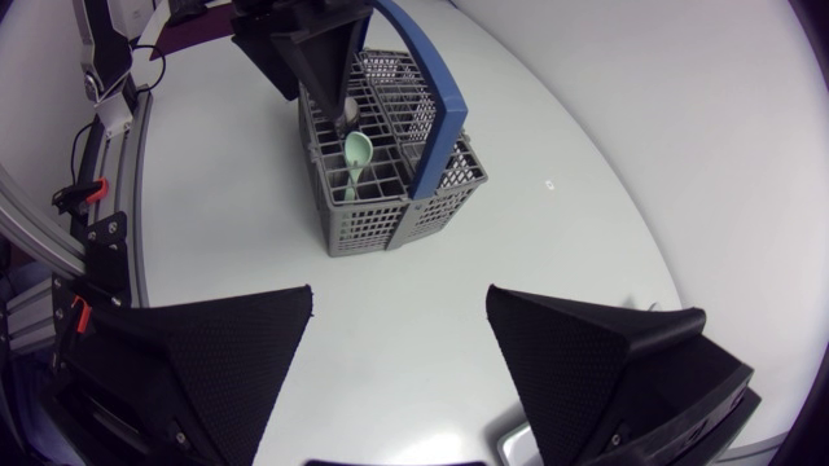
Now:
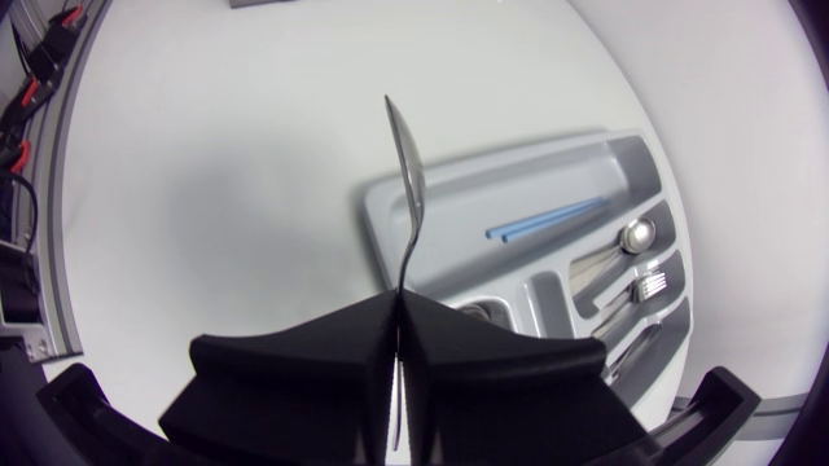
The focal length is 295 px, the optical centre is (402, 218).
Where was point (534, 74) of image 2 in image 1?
[584, 277]
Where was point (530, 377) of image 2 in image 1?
on the gripper
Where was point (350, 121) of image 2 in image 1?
[475, 383]
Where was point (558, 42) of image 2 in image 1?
[596, 217]
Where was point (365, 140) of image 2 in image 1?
[487, 395]
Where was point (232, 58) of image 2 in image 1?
[360, 332]
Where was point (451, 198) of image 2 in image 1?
hidden
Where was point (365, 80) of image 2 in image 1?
[479, 343]
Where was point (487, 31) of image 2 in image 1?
[550, 243]
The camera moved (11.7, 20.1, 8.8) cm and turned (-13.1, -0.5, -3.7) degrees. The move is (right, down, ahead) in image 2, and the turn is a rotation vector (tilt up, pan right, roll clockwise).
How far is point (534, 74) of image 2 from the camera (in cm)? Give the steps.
In image 1: (584, 277)
Lens distortion: too large to triangulate
Depth by eye ≈ 31.5 cm
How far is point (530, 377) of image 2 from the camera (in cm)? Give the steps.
In image 1: it moves with the camera, so can't triangulate
Depth by eye ≈ 3.9 cm
